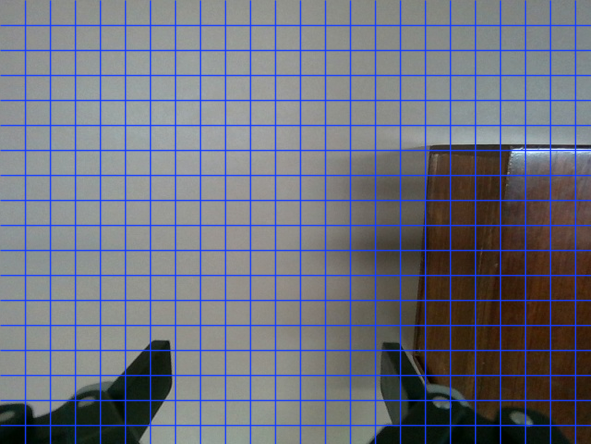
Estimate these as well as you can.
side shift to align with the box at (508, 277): 21 cm right
